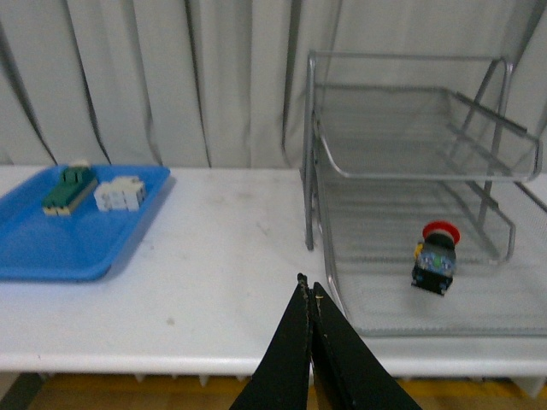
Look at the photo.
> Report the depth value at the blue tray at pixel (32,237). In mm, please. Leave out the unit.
537
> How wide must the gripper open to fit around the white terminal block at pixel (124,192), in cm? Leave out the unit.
8.5
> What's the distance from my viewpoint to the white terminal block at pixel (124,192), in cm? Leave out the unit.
58.2
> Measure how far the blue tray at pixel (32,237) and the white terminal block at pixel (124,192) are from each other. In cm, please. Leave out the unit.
15.3
